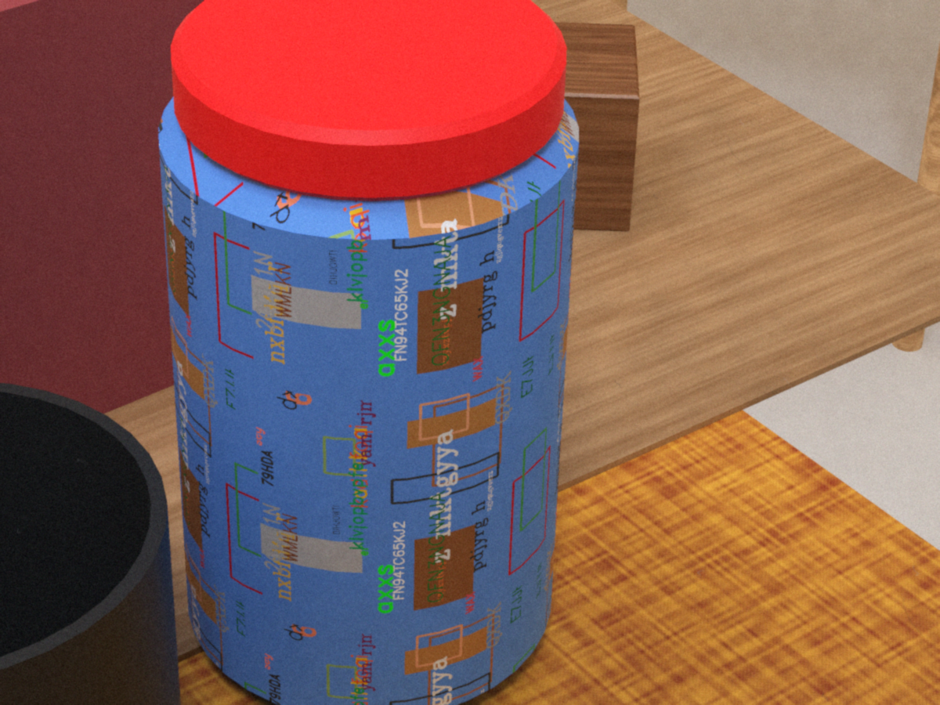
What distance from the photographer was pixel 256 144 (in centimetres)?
41.3

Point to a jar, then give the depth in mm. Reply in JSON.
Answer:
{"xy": [369, 338], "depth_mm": 427}

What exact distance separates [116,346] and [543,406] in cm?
15.4

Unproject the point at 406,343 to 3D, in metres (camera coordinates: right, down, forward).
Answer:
(-0.012, -0.002, 0.429)

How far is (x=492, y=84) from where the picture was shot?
0.423 m

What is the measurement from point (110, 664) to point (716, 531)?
195 mm

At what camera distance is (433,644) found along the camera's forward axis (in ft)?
1.561

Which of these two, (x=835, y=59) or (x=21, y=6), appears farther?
(x=835, y=59)

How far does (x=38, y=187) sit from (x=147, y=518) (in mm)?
129

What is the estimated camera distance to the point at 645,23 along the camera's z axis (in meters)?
0.772

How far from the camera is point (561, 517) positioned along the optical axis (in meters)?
0.556

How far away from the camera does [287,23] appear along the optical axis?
0.441m

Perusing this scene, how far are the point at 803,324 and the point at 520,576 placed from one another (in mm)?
172

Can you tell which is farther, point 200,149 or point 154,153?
point 154,153

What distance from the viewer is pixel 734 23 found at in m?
2.576

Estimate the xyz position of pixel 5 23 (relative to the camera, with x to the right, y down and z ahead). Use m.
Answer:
(-0.105, -0.074, 0.507)

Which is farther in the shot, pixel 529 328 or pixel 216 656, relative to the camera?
pixel 216 656

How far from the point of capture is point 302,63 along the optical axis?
1.403 ft
